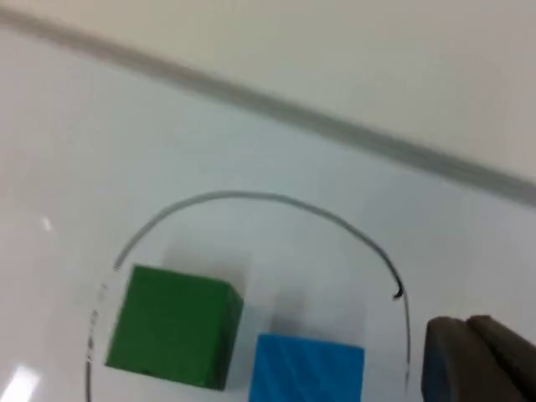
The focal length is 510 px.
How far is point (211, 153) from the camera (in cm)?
32.5
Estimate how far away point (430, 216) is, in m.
0.300
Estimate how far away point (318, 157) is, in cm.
31.8
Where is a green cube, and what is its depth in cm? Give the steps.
Pixel: (177, 326)
Edges: (164, 379), (187, 275)
Size in pixels = √((187 - 164)² + (379 - 275)²) = 107 px
Actual size ≈ 4.8 cm
Depth = focal length · actual size / size in pixels = 510 · 4.8 / 107 = 22.9 cm
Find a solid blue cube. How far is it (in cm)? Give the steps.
Pixel: (296, 368)
Edges: (254, 367), (362, 377)
Size in pixels = √((362 - 254)² + (377 - 367)²) = 108 px
Actual size ≈ 4.8 cm
Depth = focal length · actual size / size in pixels = 510 · 4.8 / 108 = 22.7 cm
